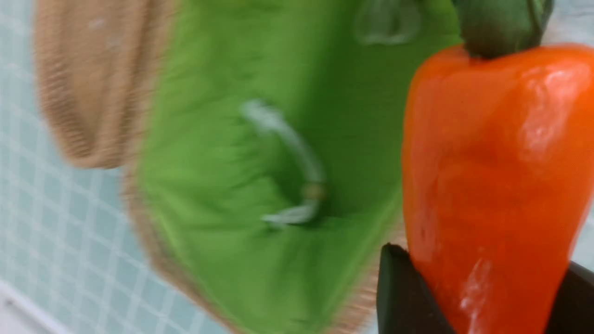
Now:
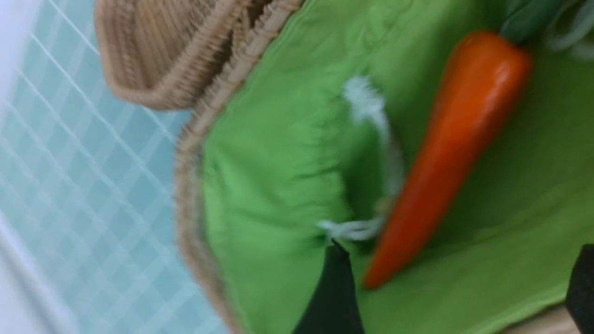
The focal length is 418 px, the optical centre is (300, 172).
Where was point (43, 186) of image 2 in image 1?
[52, 261]
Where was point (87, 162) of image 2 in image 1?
[80, 228]
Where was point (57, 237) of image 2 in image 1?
[77, 300]
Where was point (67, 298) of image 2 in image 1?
out of view
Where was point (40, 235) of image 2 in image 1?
[63, 303]
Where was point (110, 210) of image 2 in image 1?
[111, 262]
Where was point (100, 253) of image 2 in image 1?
[116, 301]
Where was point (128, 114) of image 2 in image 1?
[97, 177]
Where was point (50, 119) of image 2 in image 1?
[39, 203]
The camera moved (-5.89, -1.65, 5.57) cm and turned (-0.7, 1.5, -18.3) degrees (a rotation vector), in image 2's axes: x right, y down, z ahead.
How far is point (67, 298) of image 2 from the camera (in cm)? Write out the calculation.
Match in image 1: out of view, so can't triangulate
Estimated depth: about 48.0 cm
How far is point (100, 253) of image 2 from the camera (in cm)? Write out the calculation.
Match in image 1: (116, 301)
Lens distortion: small
Corrected for the turn = (116, 301) rotated by (0.7, -1.5, 18.3) degrees = (73, 231)
Shift in x = 73 - 100 = -27 px
Pixels from centre = 73 - 300 = -227 px
Depth = (focal length * move right - pixels from centre * move ahead) / shift = (418 * (-5.89) - (-227) * 5.57) / (-27) = (-2462.02 - (-1264.39)) / (-27) = -1197.63 / (-27) = 44.4 cm
